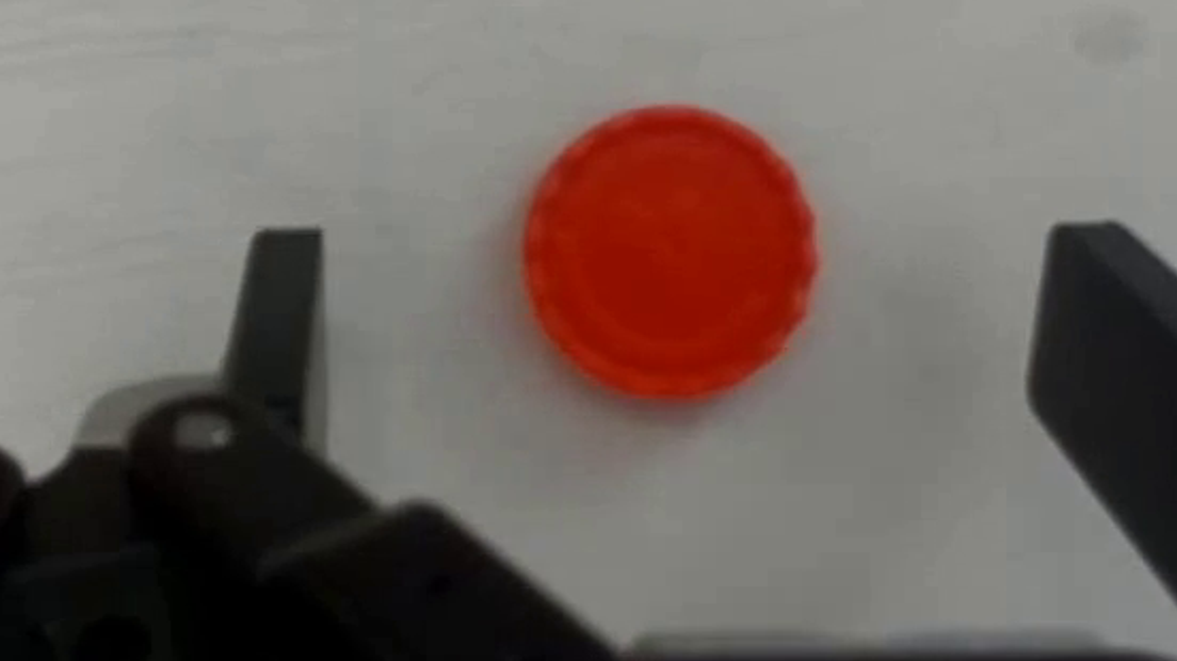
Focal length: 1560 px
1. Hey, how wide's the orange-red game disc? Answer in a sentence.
That'd be about 3.2 cm.
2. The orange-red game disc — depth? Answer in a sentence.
That's 17.2 cm.
